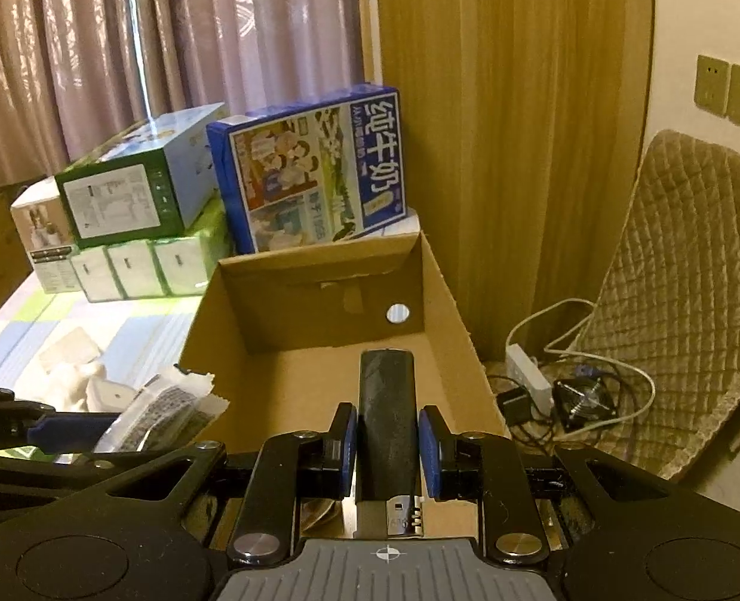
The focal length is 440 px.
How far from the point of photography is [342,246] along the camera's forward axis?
0.44 metres

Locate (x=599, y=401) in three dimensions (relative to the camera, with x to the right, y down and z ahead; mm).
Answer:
(432, 191, 753)

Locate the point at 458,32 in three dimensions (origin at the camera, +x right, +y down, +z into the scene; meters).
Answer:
(0.140, -0.434, 0.623)

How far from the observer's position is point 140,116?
54.04 inches

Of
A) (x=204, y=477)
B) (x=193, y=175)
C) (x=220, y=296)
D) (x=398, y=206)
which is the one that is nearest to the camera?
(x=204, y=477)

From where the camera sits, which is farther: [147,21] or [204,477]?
[147,21]

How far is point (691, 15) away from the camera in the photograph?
1.565 ft

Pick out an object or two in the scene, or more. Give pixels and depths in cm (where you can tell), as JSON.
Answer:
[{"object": "quilted chair", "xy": [705, 278], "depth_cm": 51.2}, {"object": "cardboard box", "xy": [441, 323]}, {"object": "black lighter", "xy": [387, 403], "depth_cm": 14.1}, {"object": "packet", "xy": [162, 415], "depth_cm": 17.3}]

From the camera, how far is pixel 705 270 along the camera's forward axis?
0.52 metres

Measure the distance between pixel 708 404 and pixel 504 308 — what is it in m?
0.51

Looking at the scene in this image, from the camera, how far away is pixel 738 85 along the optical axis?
0.43 meters

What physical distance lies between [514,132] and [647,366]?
469mm

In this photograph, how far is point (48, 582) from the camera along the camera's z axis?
1.53 inches

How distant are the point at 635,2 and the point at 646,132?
261mm

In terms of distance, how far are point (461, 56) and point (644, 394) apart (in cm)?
64.4

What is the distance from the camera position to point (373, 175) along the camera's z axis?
0.68m

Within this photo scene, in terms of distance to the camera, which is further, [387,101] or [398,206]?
[398,206]

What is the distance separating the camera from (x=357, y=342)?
510mm
